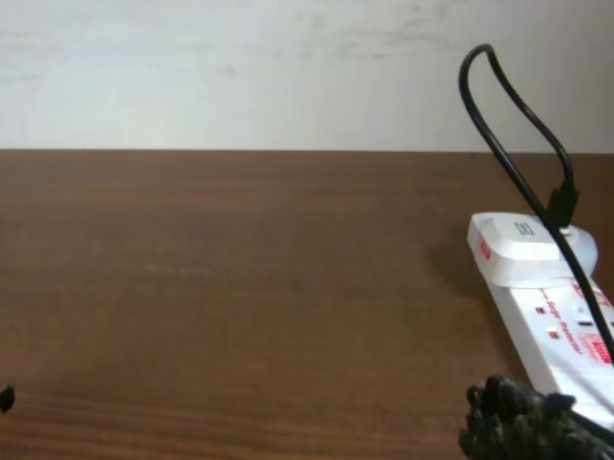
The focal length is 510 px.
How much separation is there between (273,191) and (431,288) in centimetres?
20.0

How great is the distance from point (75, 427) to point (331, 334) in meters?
0.171

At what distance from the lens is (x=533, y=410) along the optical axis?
0.275 ft

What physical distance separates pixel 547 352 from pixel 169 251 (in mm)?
287

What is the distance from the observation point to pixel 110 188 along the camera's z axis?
0.529 meters

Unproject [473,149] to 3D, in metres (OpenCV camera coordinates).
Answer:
(0.194, -0.096, 0.627)

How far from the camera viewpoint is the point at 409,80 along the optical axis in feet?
1.907

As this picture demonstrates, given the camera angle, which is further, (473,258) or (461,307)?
(473,258)

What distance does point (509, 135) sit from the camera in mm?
618

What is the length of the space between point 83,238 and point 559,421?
0.439 meters

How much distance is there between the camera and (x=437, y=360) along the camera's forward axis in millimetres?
340

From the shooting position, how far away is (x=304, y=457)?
0.900 ft

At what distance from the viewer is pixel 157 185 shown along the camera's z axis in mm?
538

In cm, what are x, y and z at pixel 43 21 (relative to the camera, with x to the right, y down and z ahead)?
(-30.0, -23.9, 53.4)

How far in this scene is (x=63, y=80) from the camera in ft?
1.872

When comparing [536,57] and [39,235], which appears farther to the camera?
[536,57]

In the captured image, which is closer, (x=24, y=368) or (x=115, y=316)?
(x=24, y=368)

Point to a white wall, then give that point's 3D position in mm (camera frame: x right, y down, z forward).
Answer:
(210, 24), at (-106, -227, 542)
